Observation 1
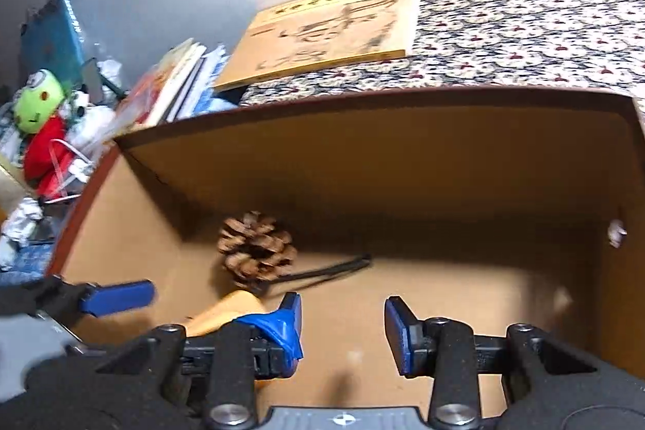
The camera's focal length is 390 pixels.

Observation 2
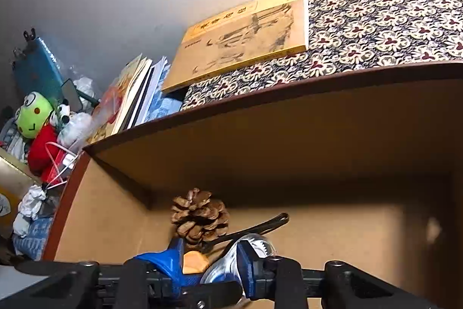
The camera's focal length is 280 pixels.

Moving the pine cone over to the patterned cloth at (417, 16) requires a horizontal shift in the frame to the right.
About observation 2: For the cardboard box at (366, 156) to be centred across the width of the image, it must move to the left.
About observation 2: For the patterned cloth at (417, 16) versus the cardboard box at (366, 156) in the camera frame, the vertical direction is up.
